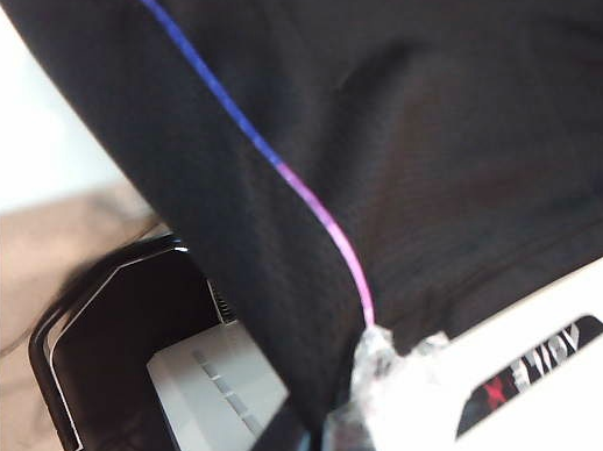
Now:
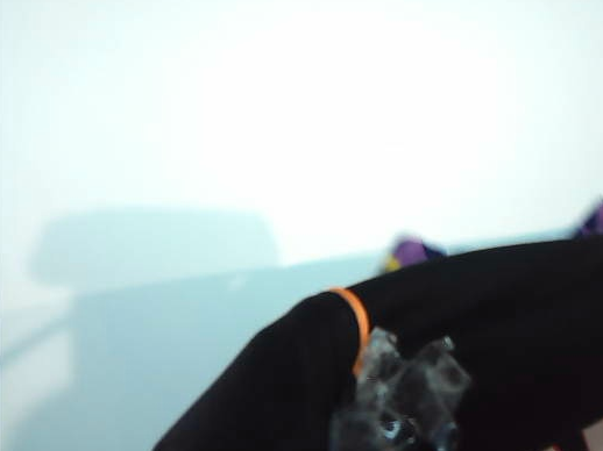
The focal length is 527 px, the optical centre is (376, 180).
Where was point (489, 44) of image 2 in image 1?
out of view
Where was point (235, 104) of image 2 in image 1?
out of view
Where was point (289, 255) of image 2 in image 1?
out of view
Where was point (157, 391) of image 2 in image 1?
out of view
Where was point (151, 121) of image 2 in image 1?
out of view
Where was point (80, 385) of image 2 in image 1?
out of view
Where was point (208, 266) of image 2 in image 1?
out of view
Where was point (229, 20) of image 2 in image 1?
out of view
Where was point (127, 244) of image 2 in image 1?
out of view
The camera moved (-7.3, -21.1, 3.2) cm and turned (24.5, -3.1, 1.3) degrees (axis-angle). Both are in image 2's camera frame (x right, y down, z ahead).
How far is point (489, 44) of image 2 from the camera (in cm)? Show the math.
Same point in image 1: out of view, so can't triangulate
Depth ≈ 36.0 cm
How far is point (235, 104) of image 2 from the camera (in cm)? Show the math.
Same point in image 1: out of view, so can't triangulate
Depth ≈ 24.9 cm
